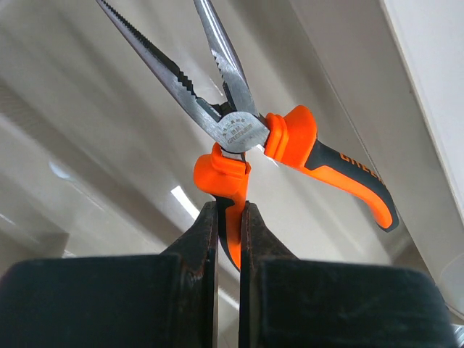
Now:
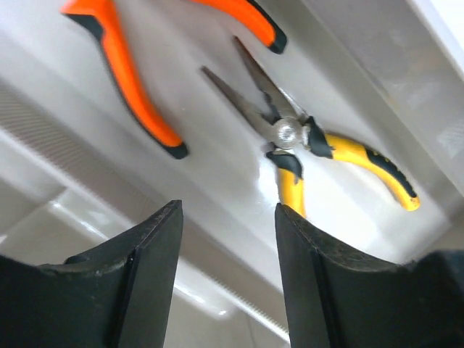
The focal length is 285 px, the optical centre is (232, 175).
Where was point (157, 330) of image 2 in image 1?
on the gripper
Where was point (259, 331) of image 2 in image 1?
out of view
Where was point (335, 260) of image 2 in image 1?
on the gripper
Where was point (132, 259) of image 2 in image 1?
on the gripper
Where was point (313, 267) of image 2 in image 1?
on the gripper
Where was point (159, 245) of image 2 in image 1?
on the gripper
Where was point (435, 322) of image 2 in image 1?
on the gripper
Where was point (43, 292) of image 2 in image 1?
on the gripper
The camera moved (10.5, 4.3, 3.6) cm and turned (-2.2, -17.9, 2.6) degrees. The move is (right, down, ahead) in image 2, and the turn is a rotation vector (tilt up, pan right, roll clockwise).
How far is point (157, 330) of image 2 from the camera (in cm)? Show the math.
Same point in image 1: it moves with the camera, so can't triangulate
Depth by eye ≈ 10.2 cm
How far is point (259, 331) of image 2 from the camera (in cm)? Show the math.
Same point in image 1: out of view, so can't triangulate
Depth by eye ≈ 30.9 cm
